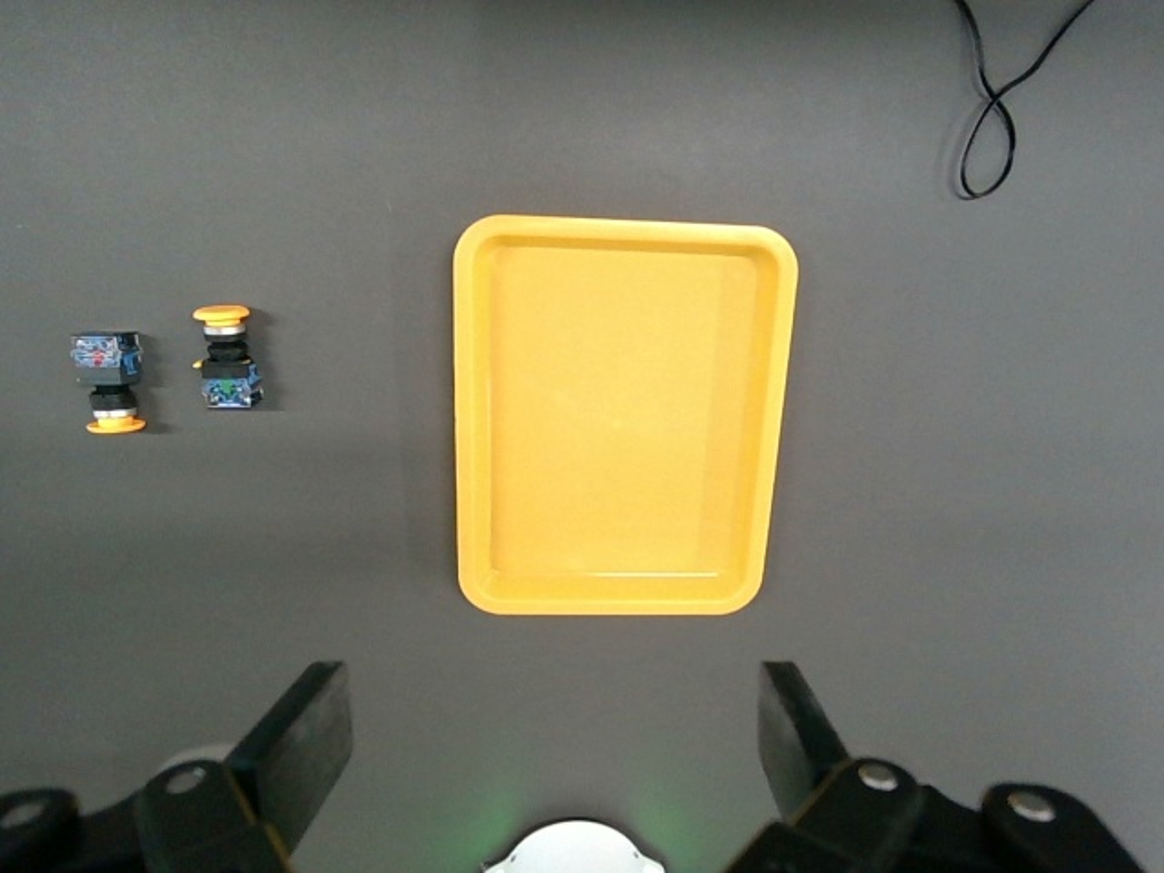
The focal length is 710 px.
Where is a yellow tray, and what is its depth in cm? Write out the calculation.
Position in the image: (621, 362)
Opposite edges: (611, 613), (627, 222)
Span in pixels = sqrt((627 - 611)**2 + (613 - 222)**2) = 391 px
True span ~ 33.1 cm
Distance = focal length * true span / span in pixels = 710 * 33.1 / 391 = 60.1 cm
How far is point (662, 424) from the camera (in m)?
0.601
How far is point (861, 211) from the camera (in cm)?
56.1
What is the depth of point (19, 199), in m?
0.527
